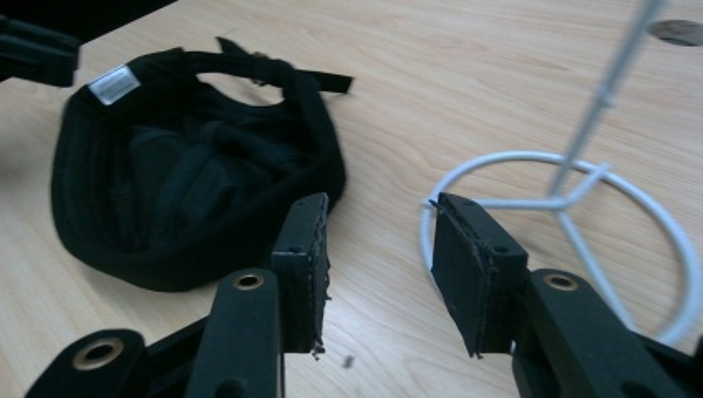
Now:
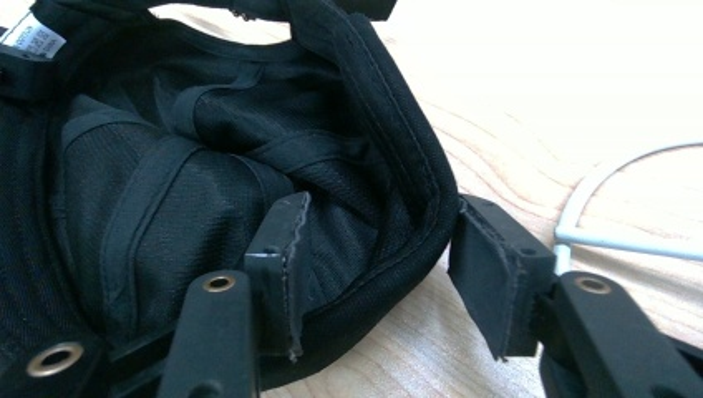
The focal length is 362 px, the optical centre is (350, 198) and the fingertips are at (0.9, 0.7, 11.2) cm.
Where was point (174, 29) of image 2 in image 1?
[207, 90]
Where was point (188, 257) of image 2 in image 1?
[207, 210]
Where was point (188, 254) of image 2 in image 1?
[208, 208]
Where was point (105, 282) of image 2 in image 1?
[153, 224]
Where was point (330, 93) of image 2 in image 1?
[296, 128]
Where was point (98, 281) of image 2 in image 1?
[149, 223]
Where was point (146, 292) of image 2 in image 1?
[179, 228]
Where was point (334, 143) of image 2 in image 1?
[296, 152]
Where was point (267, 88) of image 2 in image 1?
[259, 123]
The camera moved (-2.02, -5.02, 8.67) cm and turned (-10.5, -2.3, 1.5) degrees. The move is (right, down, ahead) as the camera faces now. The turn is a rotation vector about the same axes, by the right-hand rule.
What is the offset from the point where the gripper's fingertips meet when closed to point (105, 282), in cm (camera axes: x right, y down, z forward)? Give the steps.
In image 1: (153, 224)
Lens distortion: small
Corrected for the turn = (153, 224) rotated by (10.5, 2.3, -1.5) degrees = (171, 162)
Parallax in y = 162 − 282 = -120 px
Pixels from centre = 162 − 198 = -36 px
Depth = (focal length × move down − pixels from centre × move ahead) / parallax = (362 × (-5.02) − (-36) × 8.67) / (-120) = (-1817.24 − (-312.12)) / (-120) = -1505.12 / (-120) = 12.5 cm
Right of the camera = (x − centre x) × depth / focal length = (105 − 350) × 12.5 / 362 = -8.5 cm
Down from the camera = (y − centre y) × depth / focal length = (282 − 198) × 12.5 / 362 = 2.9 cm
From the fingertips = (right, down, depth) − fingertips = (-8.5, 2.9, 12.5) − (0.9, 0.7, 11.2) = (-9.4, 2.2, 1.3) cm
Between the fingers? no
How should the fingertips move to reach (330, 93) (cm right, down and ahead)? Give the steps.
In image 1: (296, 128)
Lens distortion: small
Corrected for the turn = (296, 128) rotated by (10.5, 2.3, -1.5) degrees = (305, 58)
Parallax in y = 58 − 93 = -35 px
Pixels from centre = 58 − 198 = -140 px
Depth = (focal length × move down − pixels from centre × move ahead) / parallax = (362 × (-5.02) − (-140) × 8.67) / (-35) = (-1817.24 − (-1213.8)) / (-35) = -603.44 / (-35) = 17.2 cm
Right of the camera = (x − centre x) × depth / focal length = (330 − 350) × 17.2 / 362 = -1.0 cm
Down from the camera = (y − centre y) × depth / focal length = (93 − 198) × 17.2 / 362 = -5.0 cm
From the fingertips = (right, down, depth) − fingertips = (-1.0, -5.0, 17.2) − (0.9, 0.7, 11.2) = (-1.9, -5.7, 6.0) cm
Between the fingers? no
